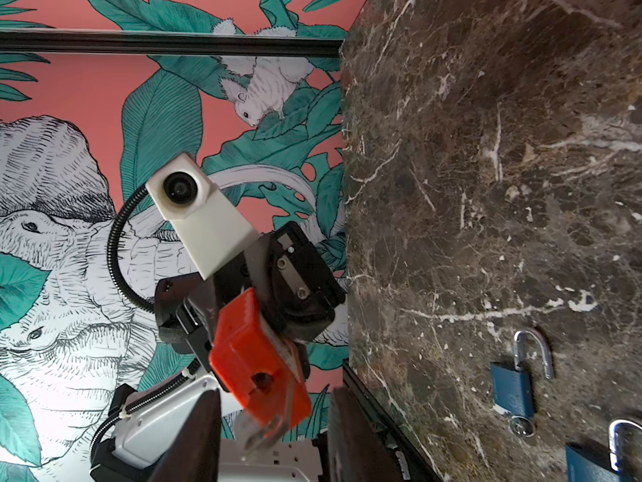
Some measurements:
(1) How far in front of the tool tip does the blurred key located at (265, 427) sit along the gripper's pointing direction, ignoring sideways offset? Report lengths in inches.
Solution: 0.6 inches.
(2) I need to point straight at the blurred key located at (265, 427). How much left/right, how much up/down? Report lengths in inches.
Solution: Left 0.0 inches; down 1.2 inches.
